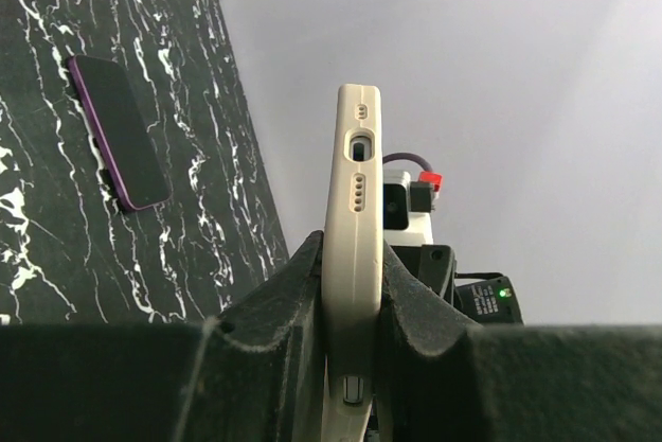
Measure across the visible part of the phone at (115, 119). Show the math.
Actual span ≈ 14.5 cm
Edges: (92, 57), (148, 206)
Span in pixels = √((148 − 92)² + (206 − 57)²) = 159 px
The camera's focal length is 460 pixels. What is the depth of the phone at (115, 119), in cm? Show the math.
Distance from the camera = focal length × actual span / span in pixels = 460 × 14.5 / 159 = 41.9 cm
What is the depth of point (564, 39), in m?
0.725
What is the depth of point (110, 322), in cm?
35.8
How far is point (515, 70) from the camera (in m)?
0.744
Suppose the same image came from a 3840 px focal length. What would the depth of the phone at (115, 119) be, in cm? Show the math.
Distance from the camera = focal length × actual span / span in pixels = 3840 × 14.5 / 159 = 350.2 cm
